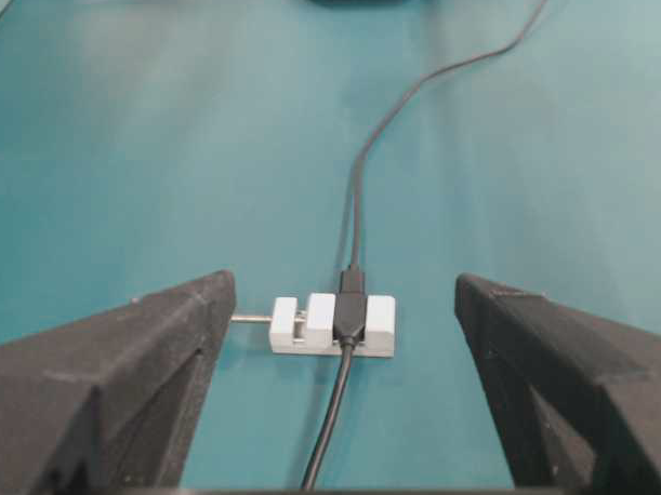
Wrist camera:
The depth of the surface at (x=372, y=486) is 32.2 cm.
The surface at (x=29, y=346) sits 9.2 cm from the camera.
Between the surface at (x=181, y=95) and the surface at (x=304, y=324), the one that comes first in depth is the surface at (x=304, y=324).
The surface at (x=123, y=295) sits 41.7 cm from the camera.
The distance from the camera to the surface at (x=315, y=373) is 37.0 cm.
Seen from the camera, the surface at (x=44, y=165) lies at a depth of 51.7 cm.
